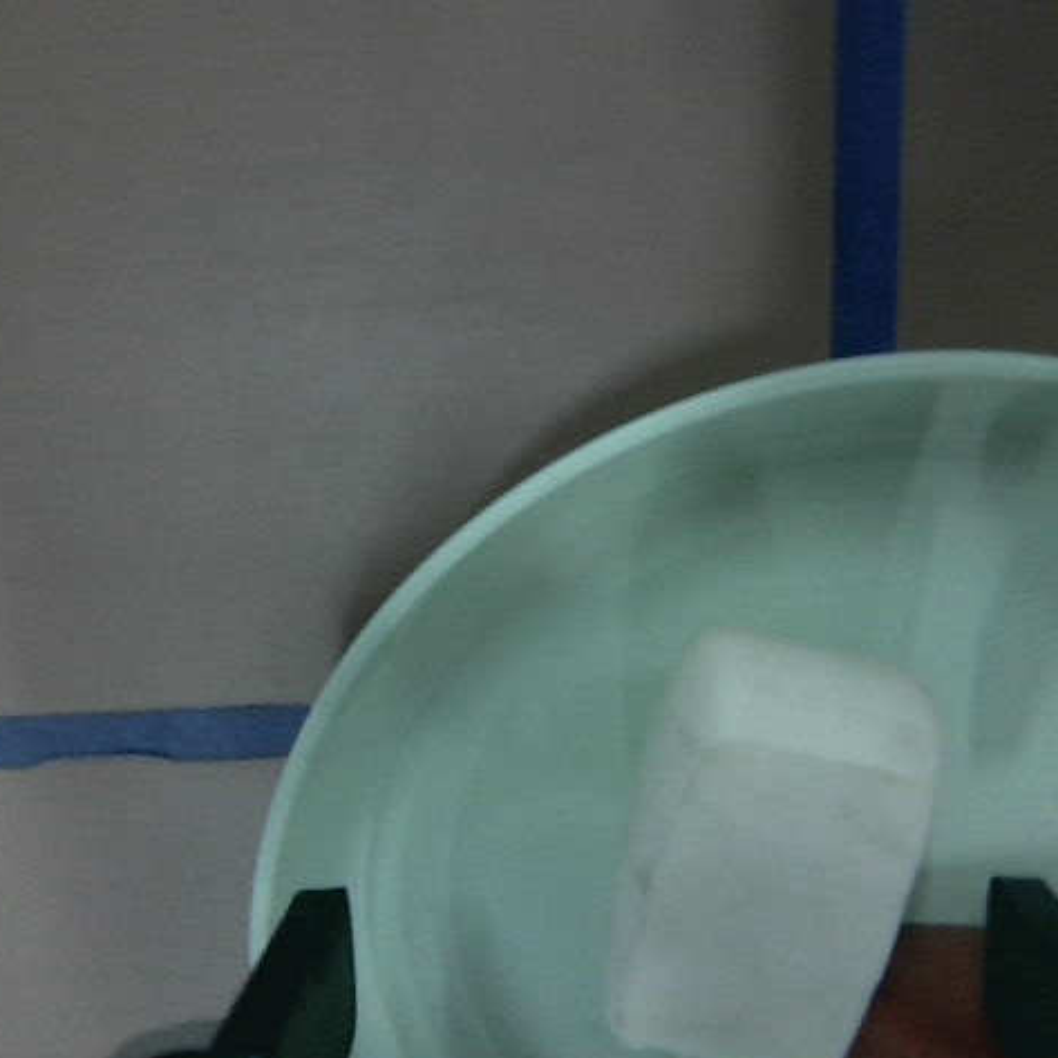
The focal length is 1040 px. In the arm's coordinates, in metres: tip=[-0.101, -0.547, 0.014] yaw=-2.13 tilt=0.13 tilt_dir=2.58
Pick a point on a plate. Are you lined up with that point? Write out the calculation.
Plate: at (1050, 535)
Spot straight below the gripper: (661, 912)
Gap right in the picture: about 0.063 m
Gap up in the picture: about 0.054 m
Picture right, in the arm's axes = (cos(yaw), sin(yaw)) = (cos(-2.13), sin(-2.13)) = (-0.531, -0.848)
Picture up, in the arm's axes = (-sin(yaw), cos(yaw)) = (0.848, -0.531)
Move = gap right * picture right + gap up * picture up = 0.063 * (-0.531, -0.848) + 0.054 * (0.848, -0.531) = (0.012, -0.082) m
New position = tip + move = (-0.101, -0.547) + (0.012, -0.082) = (-0.089, -0.629) m
Length of the move = sqrt(0.012^2 + (-0.082)^2) = 0.083 m
Lined up (within 0.02 m)? 0.083 >= 0.02, so no
